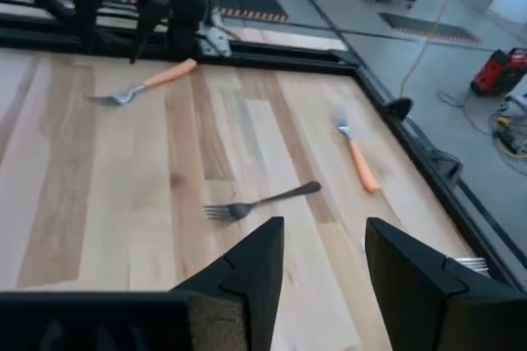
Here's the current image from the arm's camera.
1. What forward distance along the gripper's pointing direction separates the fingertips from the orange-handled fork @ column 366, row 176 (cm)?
36.2
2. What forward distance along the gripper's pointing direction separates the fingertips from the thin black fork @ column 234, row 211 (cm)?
25.7
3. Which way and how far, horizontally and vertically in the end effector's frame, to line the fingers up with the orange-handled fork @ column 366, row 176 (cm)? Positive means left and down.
(-9.7, 11.6)
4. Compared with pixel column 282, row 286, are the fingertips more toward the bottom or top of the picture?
top
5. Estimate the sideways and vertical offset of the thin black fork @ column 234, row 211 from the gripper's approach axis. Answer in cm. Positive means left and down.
(8.7, 12.2)
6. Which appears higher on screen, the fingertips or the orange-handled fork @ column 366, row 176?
the orange-handled fork @ column 366, row 176
